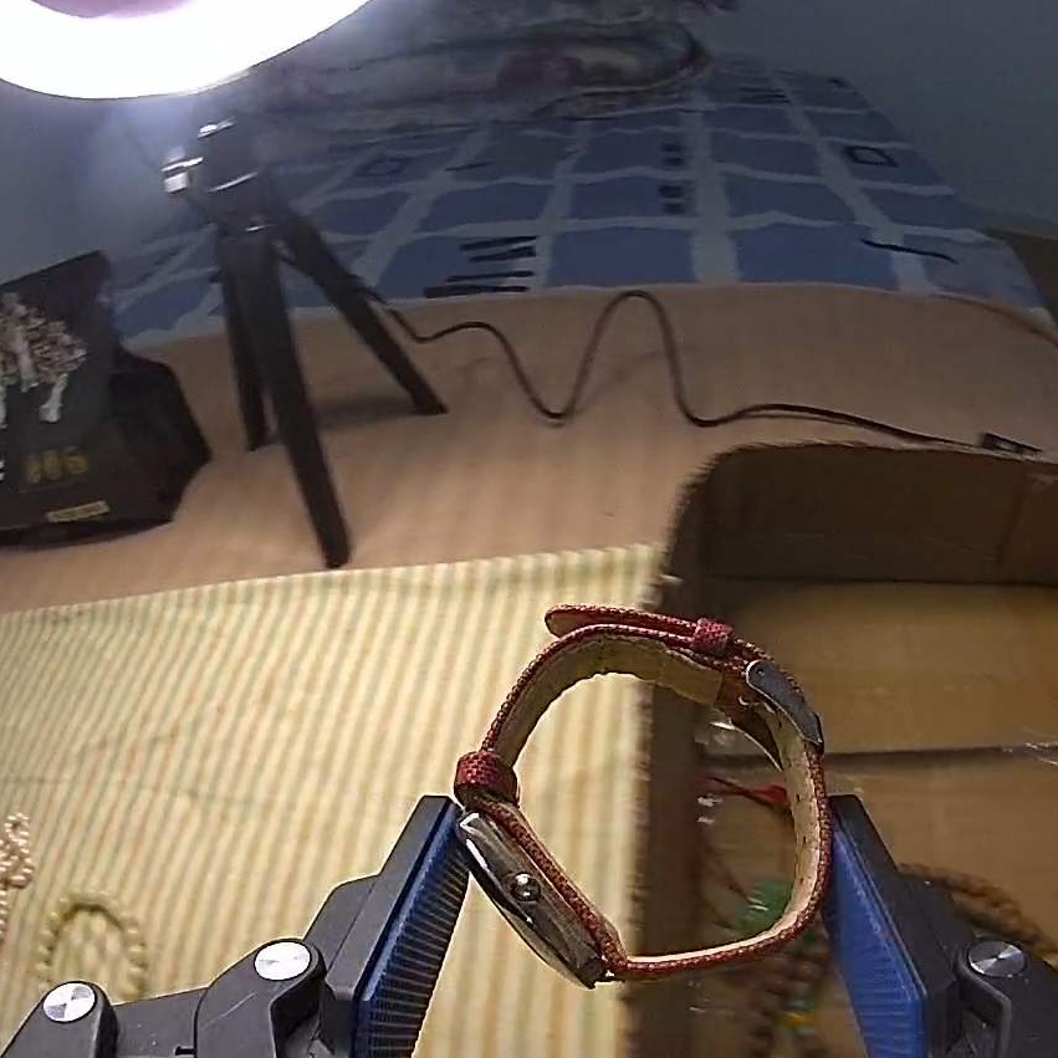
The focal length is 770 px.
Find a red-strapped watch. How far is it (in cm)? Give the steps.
Pixel: (700, 659)
Endpoints: (461, 805), (823, 776)
Size in the image = √((823 − 461)² + (805 − 776)²) = 363 px
Physical size ≈ 5.4 cm
Depth = focal length × physical size ÷ size in the image = 770 × 5.4 ÷ 363 = 11.5 cm
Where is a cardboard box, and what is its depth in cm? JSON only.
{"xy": [1003, 654], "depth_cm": 26.3}
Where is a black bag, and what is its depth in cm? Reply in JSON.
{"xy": [30, 429], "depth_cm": 30.7}
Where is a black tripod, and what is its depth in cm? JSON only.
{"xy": [257, 233], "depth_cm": 26.2}
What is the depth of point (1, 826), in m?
0.233
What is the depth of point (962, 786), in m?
0.232
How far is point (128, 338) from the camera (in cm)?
53.9
